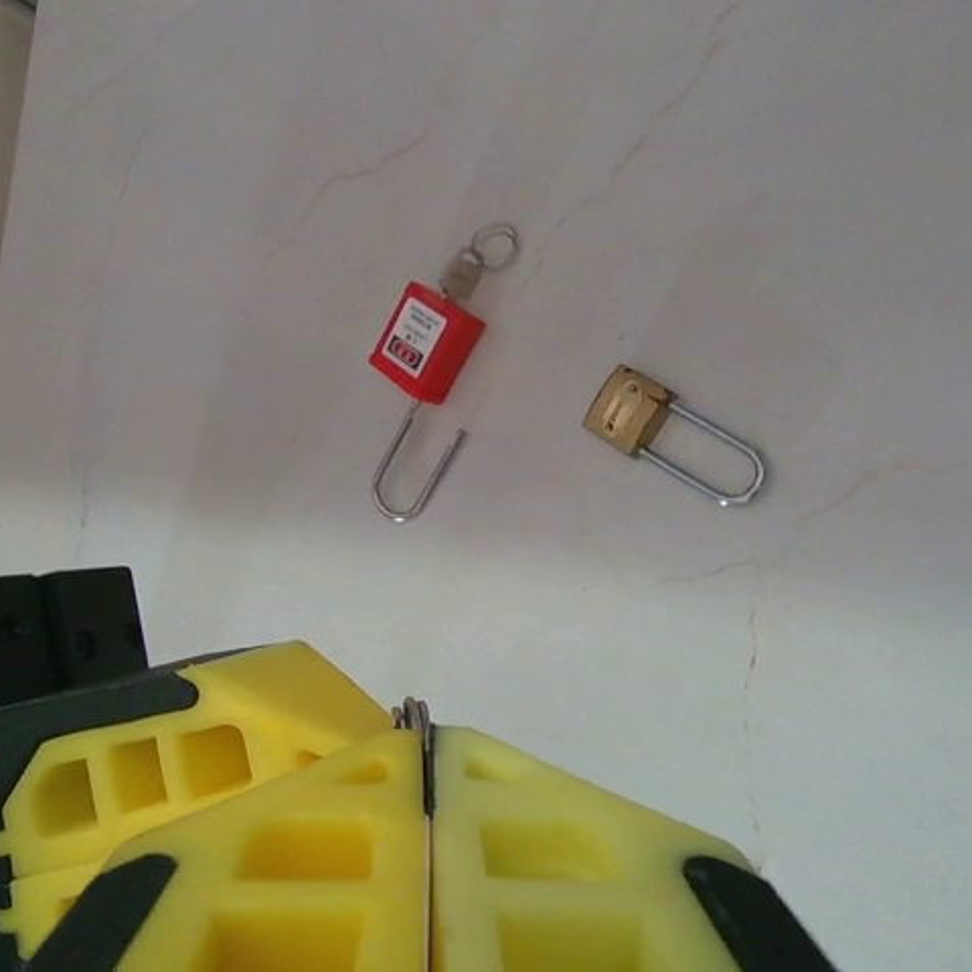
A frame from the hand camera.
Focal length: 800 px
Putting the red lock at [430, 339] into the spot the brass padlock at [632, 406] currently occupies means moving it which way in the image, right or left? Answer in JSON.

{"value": "right"}

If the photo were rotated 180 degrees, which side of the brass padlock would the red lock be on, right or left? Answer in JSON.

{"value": "right"}

